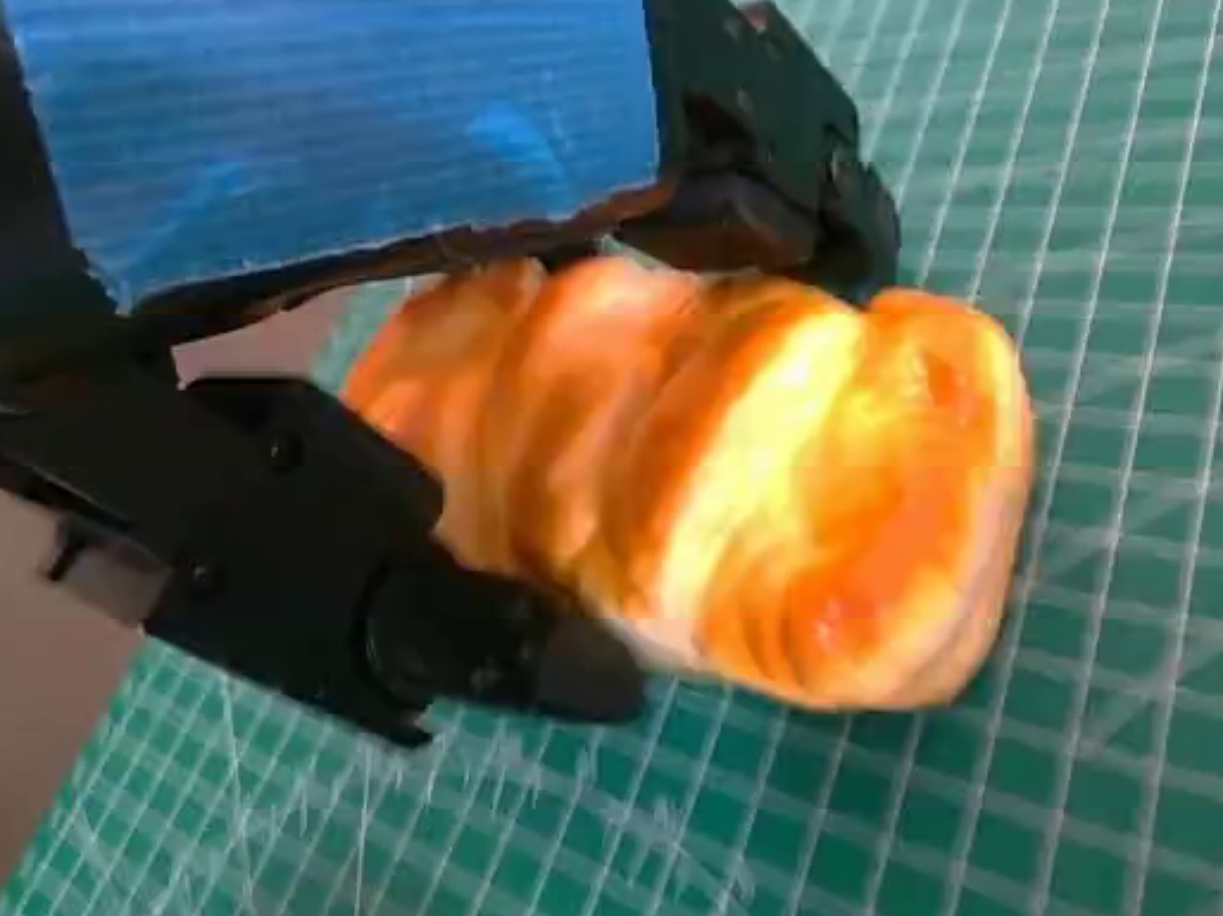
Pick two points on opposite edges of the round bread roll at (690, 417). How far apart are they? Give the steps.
Physical size: about 5.4 cm
Opposite edges: (662, 664), (706, 279)
Size in pixels = sqrt((706 - 662)^2 + (664 - 279)^2) = 388 px
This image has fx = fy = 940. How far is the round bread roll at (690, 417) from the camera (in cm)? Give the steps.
Distance from the camera = focal length * physical size / size in pixels = 940 * 5.4 / 388 = 13.1 cm
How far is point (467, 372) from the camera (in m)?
0.144
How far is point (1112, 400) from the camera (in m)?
0.140
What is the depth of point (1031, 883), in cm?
11.3
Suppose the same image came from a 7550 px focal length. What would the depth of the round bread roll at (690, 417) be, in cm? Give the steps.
Distance from the camera = focal length * physical size / size in pixels = 7550 * 5.4 / 388 = 105.1 cm
